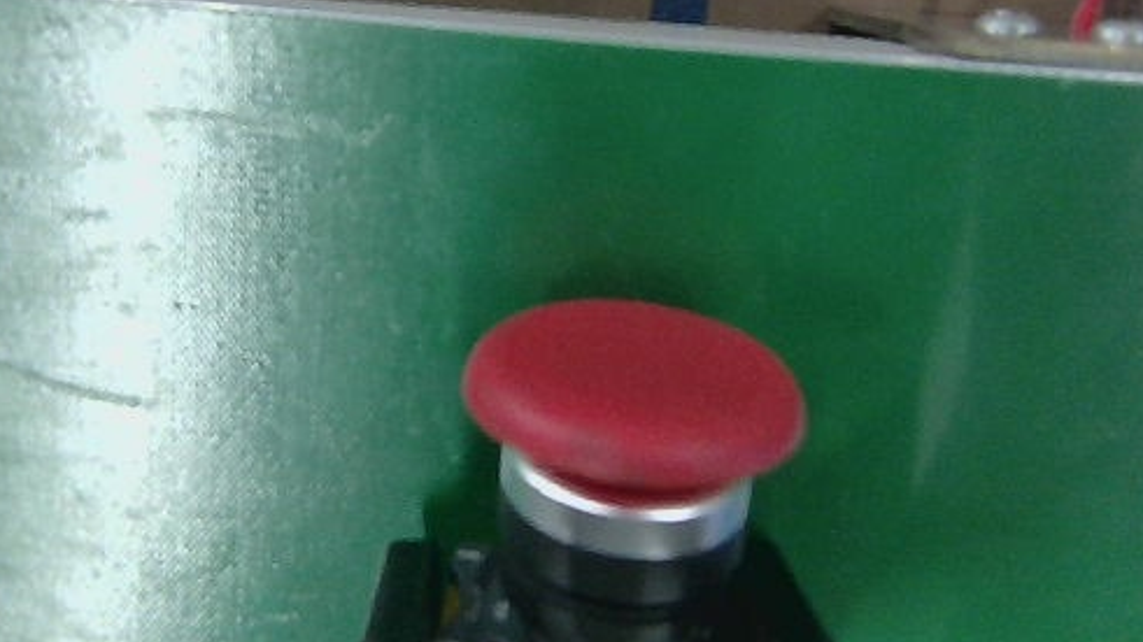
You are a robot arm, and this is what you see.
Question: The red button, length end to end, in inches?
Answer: 1.5 inches

